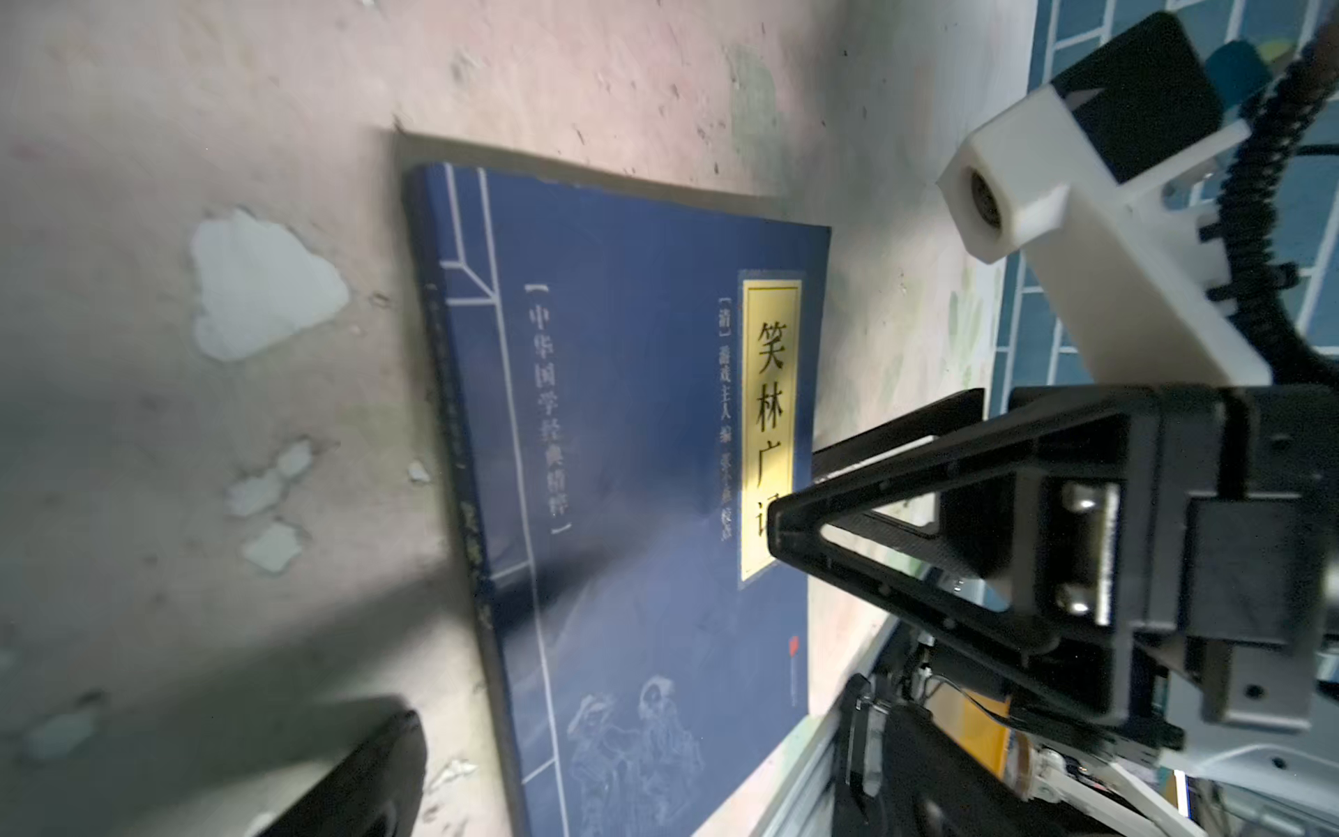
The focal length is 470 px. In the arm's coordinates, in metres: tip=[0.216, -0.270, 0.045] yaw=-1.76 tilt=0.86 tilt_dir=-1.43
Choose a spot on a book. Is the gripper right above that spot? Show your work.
Book: pixel (621, 318)
Going straight down, the gripper lands at: (567, 674)
Gap right in the image ≈ 0.018 m
Gap up in the image ≈ 0.076 m
Image right, in the arm's axes = (cos(yaw), sin(yaw)) = (cos(-1.76), sin(-1.76)) = (-0.188, -0.982)
Image up, in the arm's axes = (-sin(yaw), cos(yaw)) = (0.982, -0.188)
Move = gap right × image right + gap up × image up = 0.018 × (-0.188, -0.982) + 0.076 × (0.982, -0.188) = (0.071, -0.032) m
Goal = tip + move = (0.216, -0.270) + (0.071, -0.032) = (0.287, -0.302) m
Length of the move = √(0.071² + (-0.032)²) = 0.078 m
Lined up (within 0.02 m)? 0.078 ≥ 0.02, so no
